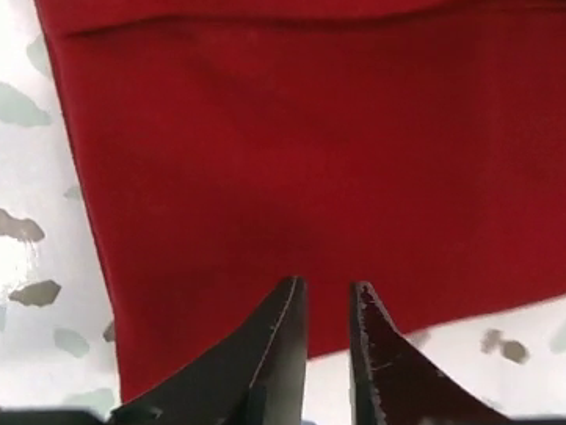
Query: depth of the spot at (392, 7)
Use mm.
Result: about 155 millimeters
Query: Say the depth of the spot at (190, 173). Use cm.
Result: about 17.7 centimeters
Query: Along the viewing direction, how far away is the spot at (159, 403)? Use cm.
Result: about 8.0 centimeters
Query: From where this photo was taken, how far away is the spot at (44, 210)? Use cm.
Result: about 18.3 centimeters
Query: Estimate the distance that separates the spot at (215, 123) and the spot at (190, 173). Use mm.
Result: about 16 millimeters
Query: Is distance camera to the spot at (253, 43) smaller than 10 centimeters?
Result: no
